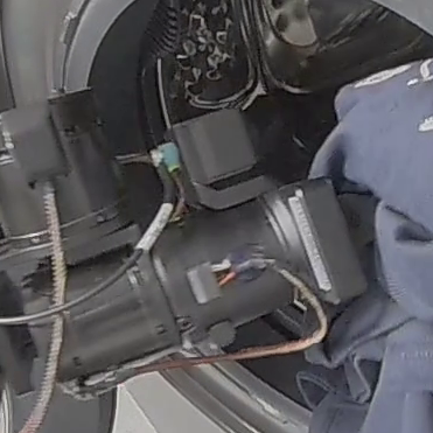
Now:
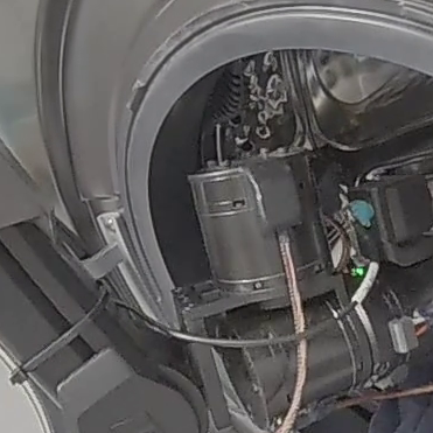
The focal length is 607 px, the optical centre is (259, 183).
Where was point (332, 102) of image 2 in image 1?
[282, 44]
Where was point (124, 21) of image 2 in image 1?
out of view
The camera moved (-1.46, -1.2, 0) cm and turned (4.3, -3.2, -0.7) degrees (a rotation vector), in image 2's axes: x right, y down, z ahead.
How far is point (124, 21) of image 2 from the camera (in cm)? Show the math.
In image 1: out of view, so can't triangulate
Depth ≈ 28.1 cm
